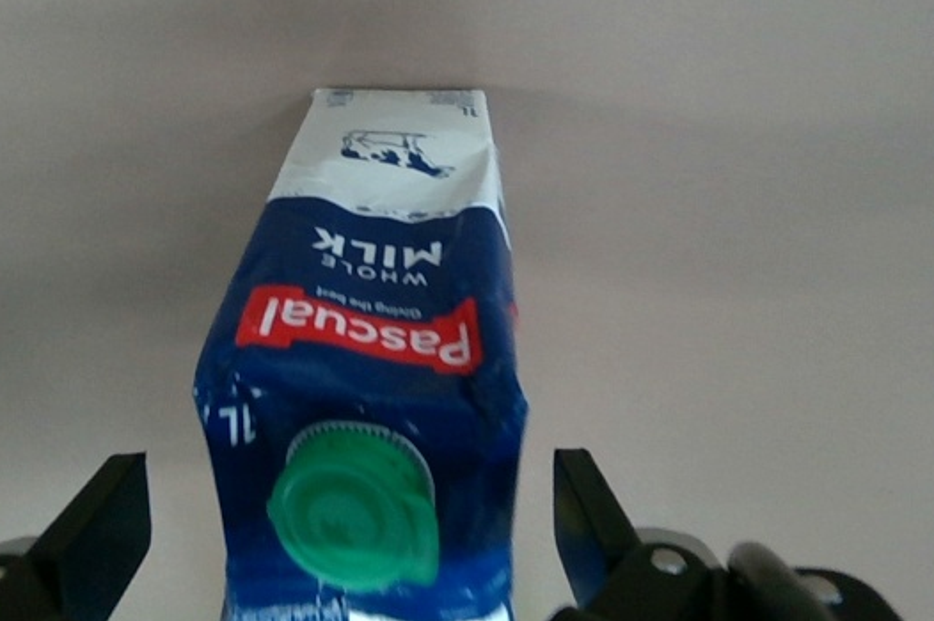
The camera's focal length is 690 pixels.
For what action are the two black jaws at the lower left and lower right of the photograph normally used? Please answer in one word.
Gripping
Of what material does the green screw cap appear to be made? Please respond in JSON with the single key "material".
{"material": "plastic"}
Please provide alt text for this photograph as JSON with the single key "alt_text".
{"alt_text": "A blue and white Pascual whole milk carton with a green cap, seen upside down against a pale surface between two black jaws."}
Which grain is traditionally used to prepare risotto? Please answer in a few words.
Short-grain rice
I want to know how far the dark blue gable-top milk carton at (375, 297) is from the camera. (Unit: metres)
0.174 m
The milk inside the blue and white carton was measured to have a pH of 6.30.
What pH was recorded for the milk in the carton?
A pH of 6.30
